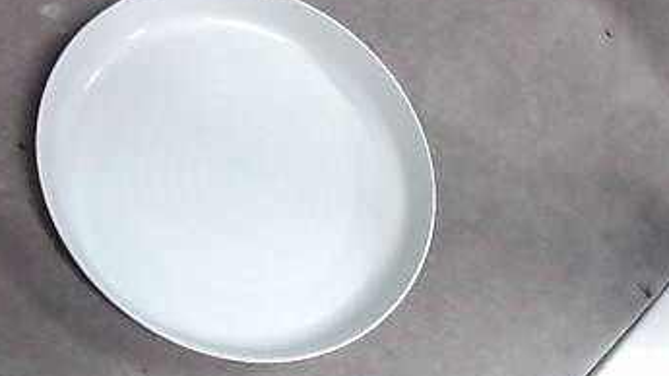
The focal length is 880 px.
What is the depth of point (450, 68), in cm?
48.4
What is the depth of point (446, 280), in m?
0.446
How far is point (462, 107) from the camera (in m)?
0.480
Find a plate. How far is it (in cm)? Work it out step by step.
Pixel: (239, 187)
Edge pixels: (88, 23), (383, 318)
Size in pixels = √((383 − 88)² + (318 − 23)²) = 417 px
Real size ≈ 18.8 cm
Depth = focal length × real size ÷ size in pixels = 880 × 18.8 ÷ 417 = 39.7 cm
